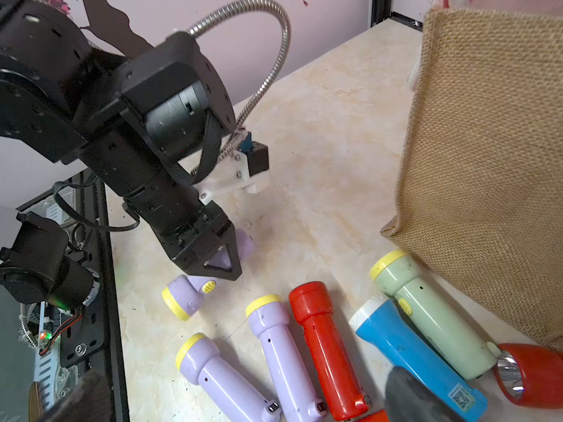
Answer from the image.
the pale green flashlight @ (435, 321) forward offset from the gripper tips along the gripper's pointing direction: 14 cm.
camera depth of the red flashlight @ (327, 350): 28 cm.
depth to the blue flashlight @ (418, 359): 26 cm.
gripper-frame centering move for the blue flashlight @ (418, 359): Right: 15 cm and down: 13 cm.
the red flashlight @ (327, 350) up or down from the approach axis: Down.
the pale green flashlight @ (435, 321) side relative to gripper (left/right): Right.
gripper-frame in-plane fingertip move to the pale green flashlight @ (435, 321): Right: 18 cm and down: 11 cm.
